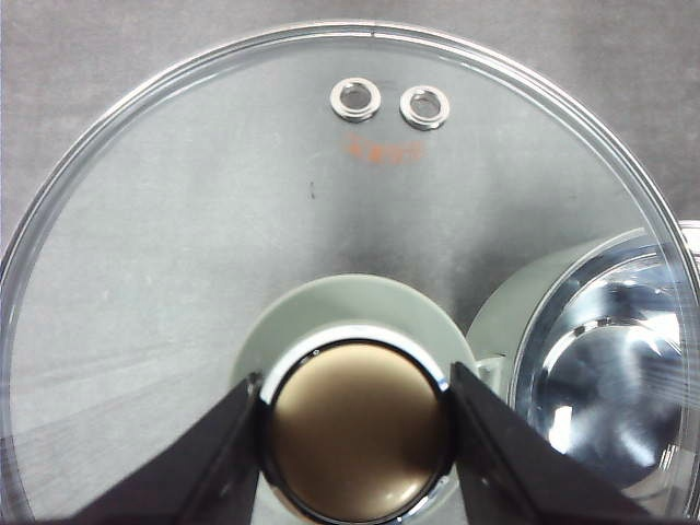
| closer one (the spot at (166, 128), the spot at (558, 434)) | The spot at (558, 434). |
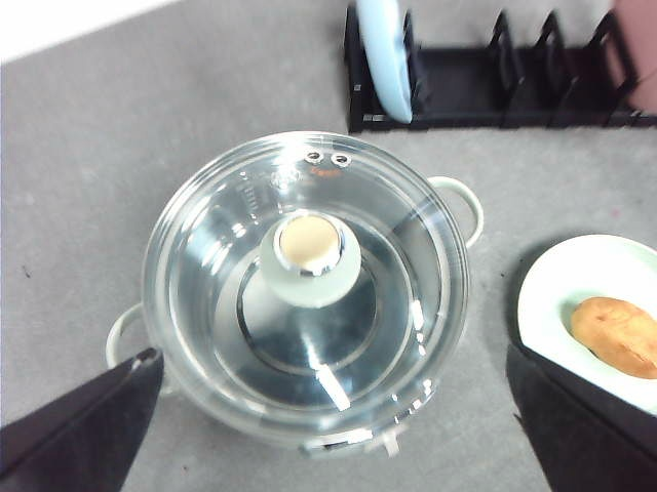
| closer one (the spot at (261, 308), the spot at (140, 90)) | The spot at (261, 308). |
